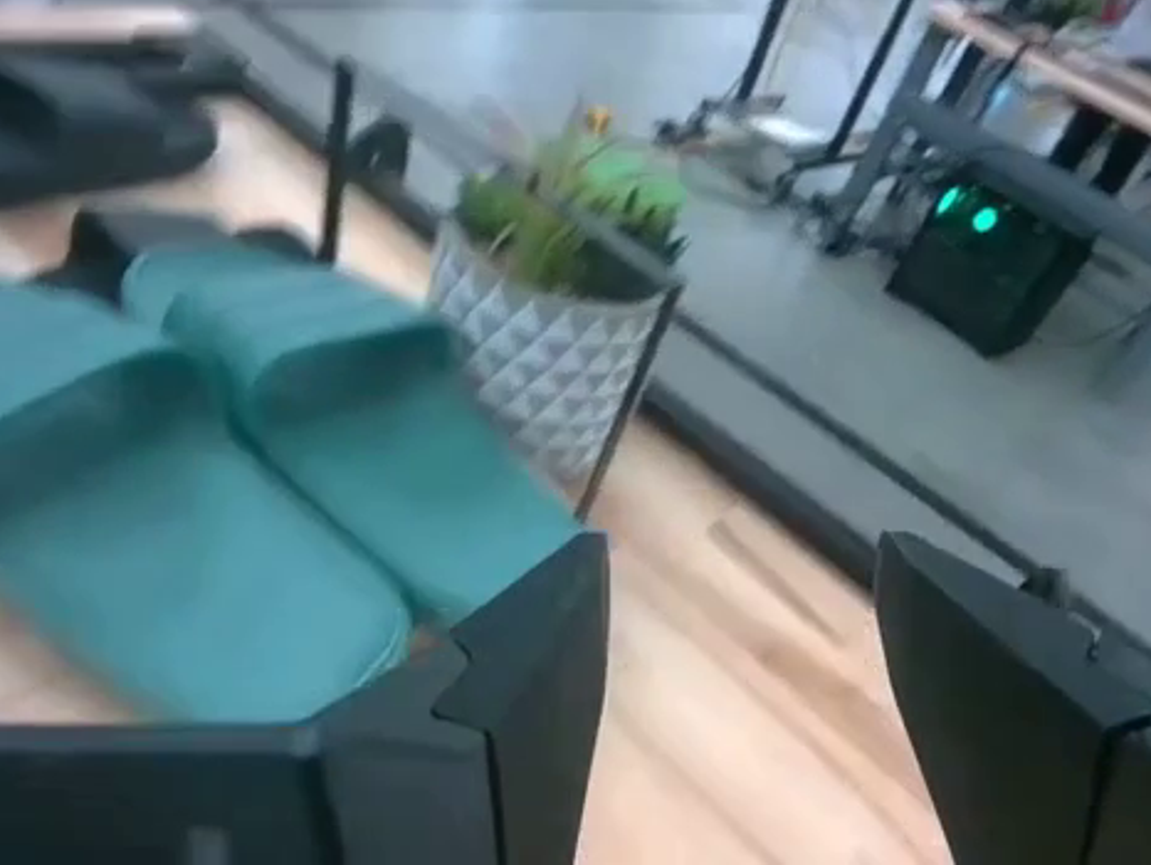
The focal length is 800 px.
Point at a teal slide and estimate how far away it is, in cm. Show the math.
Location: (65, 470)
Endpoints: (35, 624), (209, 384)
Apparent span = sqrt((209 - 35)^2 + (624 - 384)^2) = 296 px
Actual span ≈ 10.3 cm
Distance = focal length * actual span / apparent span = 800 * 10.3 / 296 = 27.8 cm
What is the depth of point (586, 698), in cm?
8.8
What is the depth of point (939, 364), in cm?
260.9
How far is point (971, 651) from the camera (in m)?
0.079
